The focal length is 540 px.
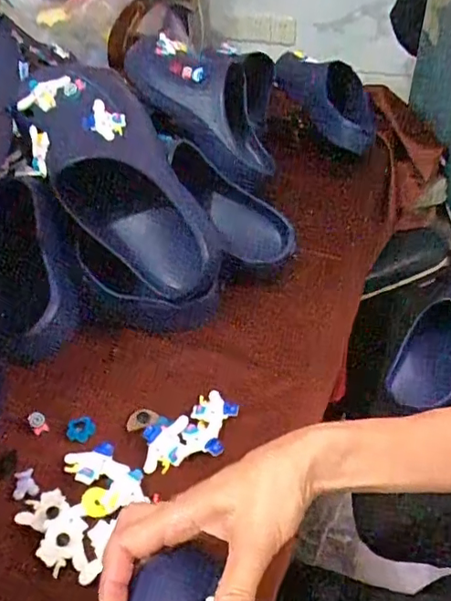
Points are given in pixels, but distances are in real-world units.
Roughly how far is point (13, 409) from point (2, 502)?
9.0 centimetres

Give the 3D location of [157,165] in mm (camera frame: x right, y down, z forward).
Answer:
(-72, -142, 565)

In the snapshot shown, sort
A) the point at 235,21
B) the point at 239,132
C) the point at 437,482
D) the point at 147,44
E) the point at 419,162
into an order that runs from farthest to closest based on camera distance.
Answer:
the point at 235,21
the point at 147,44
the point at 419,162
the point at 239,132
the point at 437,482

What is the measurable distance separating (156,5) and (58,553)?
145.5cm

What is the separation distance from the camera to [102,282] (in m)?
0.56

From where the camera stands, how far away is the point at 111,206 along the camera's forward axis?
57.9 centimetres

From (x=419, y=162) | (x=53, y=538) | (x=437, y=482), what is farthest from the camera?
(x=419, y=162)

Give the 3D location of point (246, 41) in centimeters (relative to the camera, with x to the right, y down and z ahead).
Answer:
(8.9, -112.7, 235.2)

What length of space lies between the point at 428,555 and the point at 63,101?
66.2 cm

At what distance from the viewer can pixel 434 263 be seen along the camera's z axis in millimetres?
1038

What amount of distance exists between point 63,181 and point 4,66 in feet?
0.86

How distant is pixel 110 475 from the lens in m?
0.45

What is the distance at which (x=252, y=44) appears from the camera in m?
2.36

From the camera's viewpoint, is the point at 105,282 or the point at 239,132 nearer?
the point at 105,282

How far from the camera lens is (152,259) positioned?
1.983 feet

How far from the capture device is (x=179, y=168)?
24.77 inches

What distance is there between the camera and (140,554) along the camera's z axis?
302mm

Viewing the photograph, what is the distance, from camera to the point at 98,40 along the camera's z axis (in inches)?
68.51

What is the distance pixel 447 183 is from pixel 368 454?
78.6 centimetres

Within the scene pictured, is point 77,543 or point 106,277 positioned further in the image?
point 106,277

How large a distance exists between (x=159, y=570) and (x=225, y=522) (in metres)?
0.05

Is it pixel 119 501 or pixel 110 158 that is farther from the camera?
pixel 110 158

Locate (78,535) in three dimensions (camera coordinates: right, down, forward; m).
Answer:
(-0.117, 0.187, 0.420)
